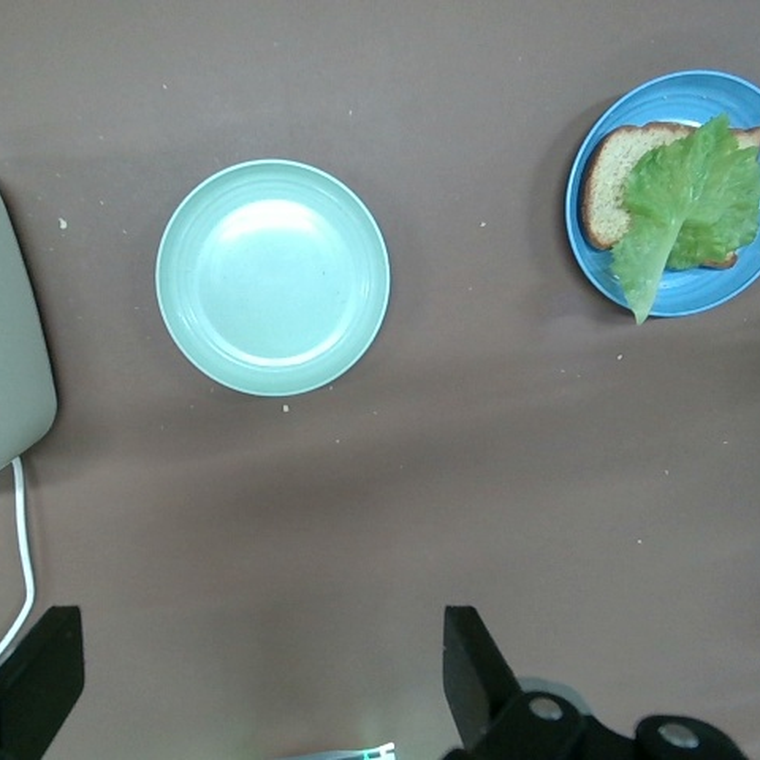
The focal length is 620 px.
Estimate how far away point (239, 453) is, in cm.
57.9
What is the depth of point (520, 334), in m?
0.559
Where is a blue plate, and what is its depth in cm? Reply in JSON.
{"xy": [687, 95], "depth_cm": 50.8}
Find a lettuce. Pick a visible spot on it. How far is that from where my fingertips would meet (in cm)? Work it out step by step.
Where the fingertips would meet: pixel (266, 618), depth ≈ 16.4 cm
Lettuce: pixel (695, 189), depth ≈ 48.4 cm
Ahead = object depth - fingertip depth = 48.4 - 16.4 = 32.0 cm
Right of the fingertips ≈ 32.2 cm
Down from the fingertips ≈ -22.0 cm
Total distance = √(ahead² + right² + down²) = √(32.0² + 32.2² + (-22.0)²) = 50.4 cm
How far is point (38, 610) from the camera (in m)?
0.612
